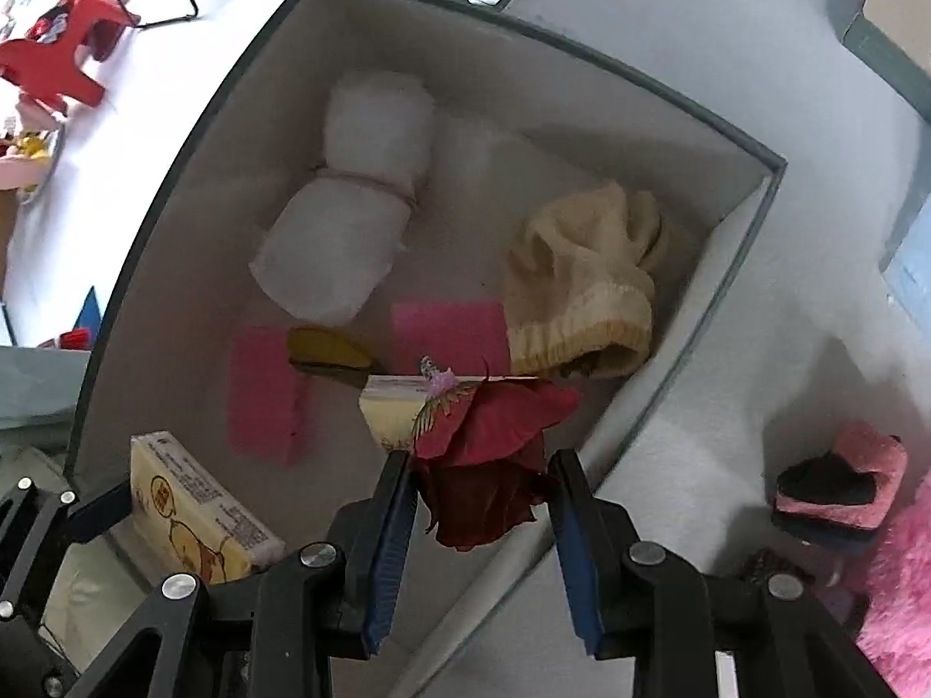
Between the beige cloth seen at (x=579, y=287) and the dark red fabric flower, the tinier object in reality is the dark red fabric flower.
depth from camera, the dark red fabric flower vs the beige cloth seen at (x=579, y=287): closer
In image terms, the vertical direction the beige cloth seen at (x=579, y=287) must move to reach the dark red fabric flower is down.
